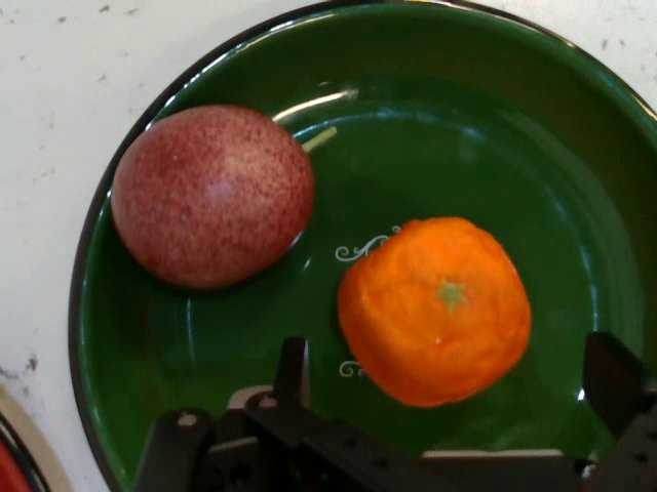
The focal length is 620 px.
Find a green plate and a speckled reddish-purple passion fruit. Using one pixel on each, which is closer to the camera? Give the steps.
Green plate: at (464, 112), depth ≈ 25.6 cm
Speckled reddish-purple passion fruit: at (213, 189), depth ≈ 18.9 cm
Depths: 18.9 < 25.6
Answer: speckled reddish-purple passion fruit
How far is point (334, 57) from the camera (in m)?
0.247
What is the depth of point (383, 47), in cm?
24.8
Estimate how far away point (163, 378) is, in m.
0.231
